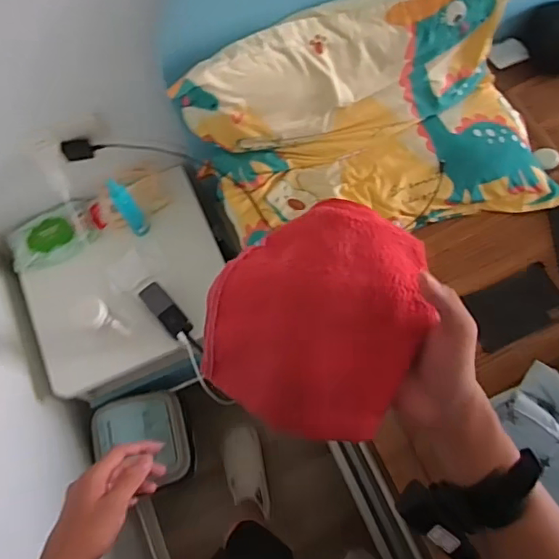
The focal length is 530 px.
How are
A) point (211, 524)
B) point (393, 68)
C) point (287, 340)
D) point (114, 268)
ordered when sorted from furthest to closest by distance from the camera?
point (211, 524) → point (114, 268) → point (393, 68) → point (287, 340)

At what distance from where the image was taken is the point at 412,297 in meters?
0.38

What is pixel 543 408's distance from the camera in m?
0.91

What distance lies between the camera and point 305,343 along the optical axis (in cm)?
36.7

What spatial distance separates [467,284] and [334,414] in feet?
2.72

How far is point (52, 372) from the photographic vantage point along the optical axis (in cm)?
118.3

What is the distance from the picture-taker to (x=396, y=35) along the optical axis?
3.358 feet

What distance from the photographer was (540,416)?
0.86 meters

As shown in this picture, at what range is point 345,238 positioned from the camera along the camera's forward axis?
0.37 meters

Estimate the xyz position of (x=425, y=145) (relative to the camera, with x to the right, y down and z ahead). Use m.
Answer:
(0.326, -0.297, 1.165)

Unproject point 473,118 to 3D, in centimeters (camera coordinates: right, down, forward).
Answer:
(43.2, -35.7, 116.1)

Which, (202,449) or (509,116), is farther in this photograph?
(202,449)

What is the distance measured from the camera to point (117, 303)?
48.23 inches

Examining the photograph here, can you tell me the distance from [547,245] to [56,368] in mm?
1120

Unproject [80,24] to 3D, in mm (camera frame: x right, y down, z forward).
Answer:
(-428, -552, 1178)

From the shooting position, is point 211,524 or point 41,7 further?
point 211,524

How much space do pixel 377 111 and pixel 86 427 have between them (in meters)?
1.02

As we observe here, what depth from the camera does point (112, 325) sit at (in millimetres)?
1082

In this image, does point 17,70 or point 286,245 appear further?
point 17,70

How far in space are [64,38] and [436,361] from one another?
3.756ft

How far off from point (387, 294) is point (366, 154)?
85.1 centimetres

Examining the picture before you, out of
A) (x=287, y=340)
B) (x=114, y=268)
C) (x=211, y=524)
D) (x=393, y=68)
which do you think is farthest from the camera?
(x=211, y=524)

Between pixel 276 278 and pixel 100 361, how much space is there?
37.29 inches
